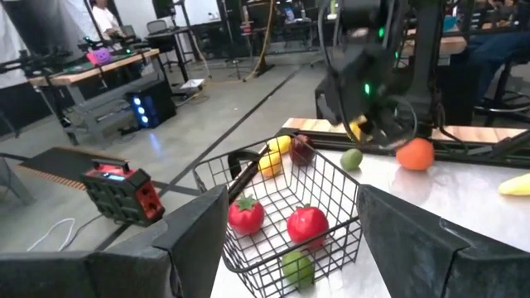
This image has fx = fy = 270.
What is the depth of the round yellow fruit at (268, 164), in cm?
65.0
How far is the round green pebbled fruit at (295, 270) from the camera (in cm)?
39.1
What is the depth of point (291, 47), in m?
5.32
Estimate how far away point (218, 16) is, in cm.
520.6
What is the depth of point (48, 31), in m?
3.58
